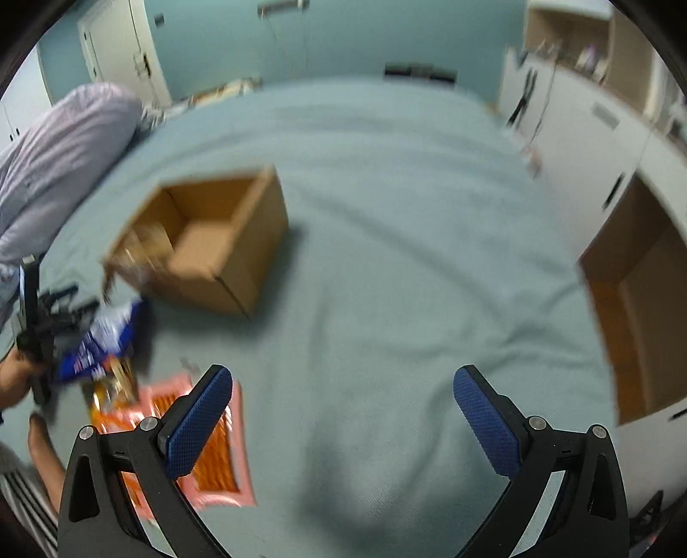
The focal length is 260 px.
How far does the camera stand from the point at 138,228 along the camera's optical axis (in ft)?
0.73

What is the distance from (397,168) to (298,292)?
0.801 feet

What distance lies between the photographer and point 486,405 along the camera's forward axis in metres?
0.08

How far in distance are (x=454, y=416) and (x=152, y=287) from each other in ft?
0.98

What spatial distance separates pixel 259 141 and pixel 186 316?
384 millimetres

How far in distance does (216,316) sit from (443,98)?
0.81m

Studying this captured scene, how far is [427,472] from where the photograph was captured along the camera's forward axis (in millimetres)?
160

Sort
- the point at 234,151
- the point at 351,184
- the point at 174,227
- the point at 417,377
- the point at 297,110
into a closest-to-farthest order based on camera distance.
the point at 417,377
the point at 174,227
the point at 351,184
the point at 234,151
the point at 297,110

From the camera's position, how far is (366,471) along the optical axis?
0.16m

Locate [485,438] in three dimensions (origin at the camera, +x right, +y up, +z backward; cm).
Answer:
(5.0, -5.2, -7.4)

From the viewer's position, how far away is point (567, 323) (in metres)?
0.21

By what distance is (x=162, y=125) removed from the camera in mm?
719

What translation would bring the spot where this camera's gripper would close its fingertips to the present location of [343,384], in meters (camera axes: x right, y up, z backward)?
(-0.003, -0.039, -0.075)

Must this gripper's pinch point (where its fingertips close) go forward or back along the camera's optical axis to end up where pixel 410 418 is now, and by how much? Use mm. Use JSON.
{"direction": "forward", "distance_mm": 56}

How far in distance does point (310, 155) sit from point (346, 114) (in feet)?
0.67

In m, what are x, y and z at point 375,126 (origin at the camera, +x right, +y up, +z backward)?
(0.058, 0.322, -0.453)

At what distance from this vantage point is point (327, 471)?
0.17 metres

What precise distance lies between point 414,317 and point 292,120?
20.41 inches

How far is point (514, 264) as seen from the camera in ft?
0.85

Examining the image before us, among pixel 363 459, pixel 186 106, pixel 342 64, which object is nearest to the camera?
pixel 363 459

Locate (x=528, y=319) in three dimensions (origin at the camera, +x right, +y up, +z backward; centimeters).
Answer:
(18.5, -3.0, -22.1)

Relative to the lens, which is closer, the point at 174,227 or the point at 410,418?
the point at 410,418

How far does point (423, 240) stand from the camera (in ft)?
0.93

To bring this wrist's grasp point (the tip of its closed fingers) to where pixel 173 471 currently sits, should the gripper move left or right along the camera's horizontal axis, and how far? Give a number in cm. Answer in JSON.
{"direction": "left", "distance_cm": 5.1}

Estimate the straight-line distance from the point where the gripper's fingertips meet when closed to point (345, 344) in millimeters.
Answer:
95

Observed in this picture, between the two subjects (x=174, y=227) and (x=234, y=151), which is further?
(x=234, y=151)

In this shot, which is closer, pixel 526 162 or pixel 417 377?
pixel 417 377
